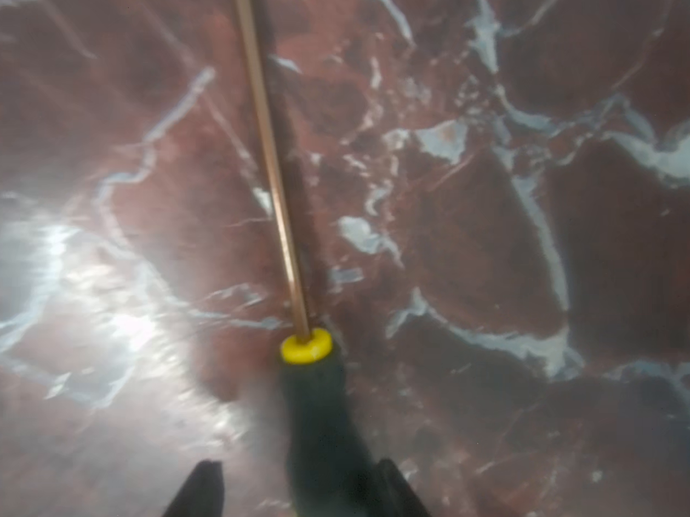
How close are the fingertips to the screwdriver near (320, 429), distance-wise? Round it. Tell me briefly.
The screwdriver near (320, 429) lies roughly 2 cm from the fingertips.
